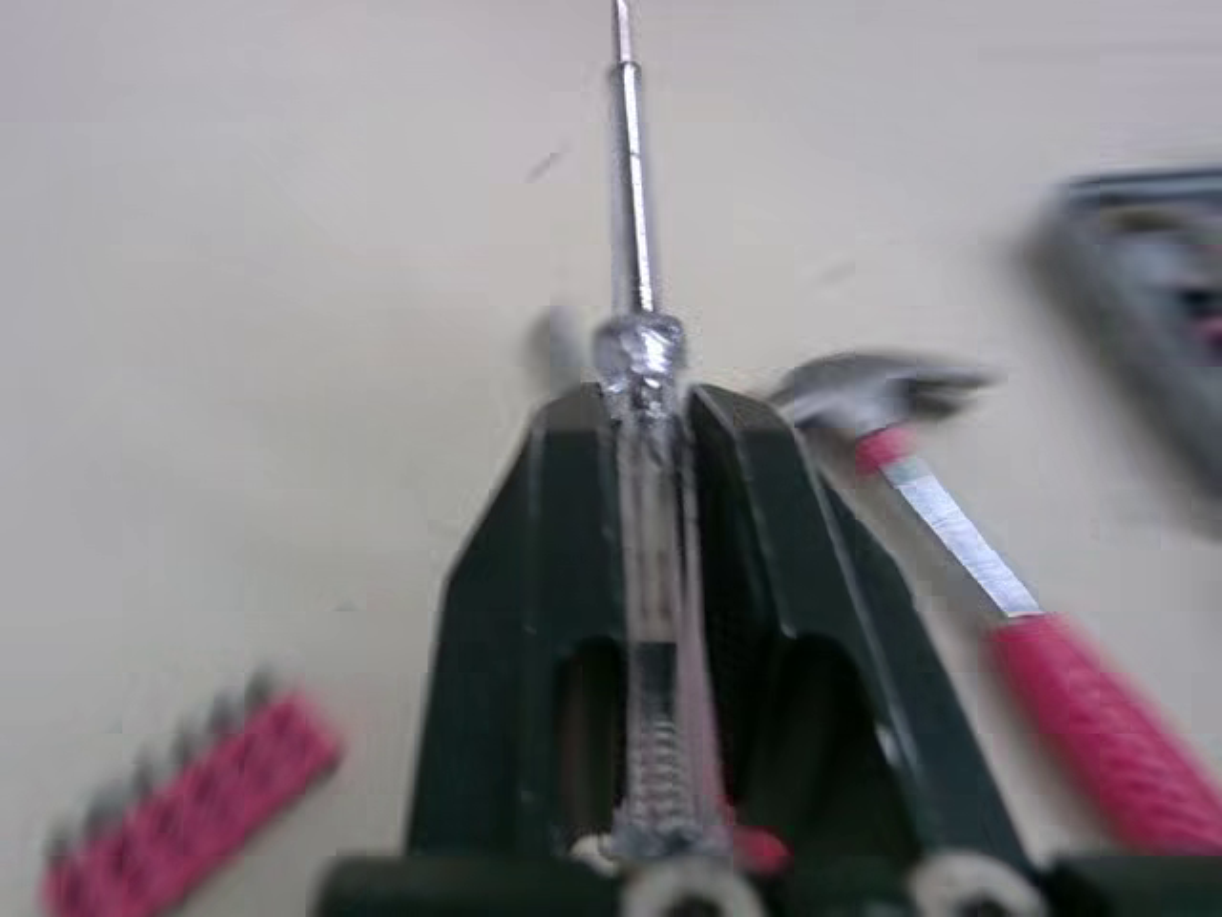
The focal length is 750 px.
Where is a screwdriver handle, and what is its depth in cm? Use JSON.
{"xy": [1148, 784], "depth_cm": 13.3}
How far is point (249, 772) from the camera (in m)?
0.135
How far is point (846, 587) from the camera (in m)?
0.062
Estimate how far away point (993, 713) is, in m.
0.154
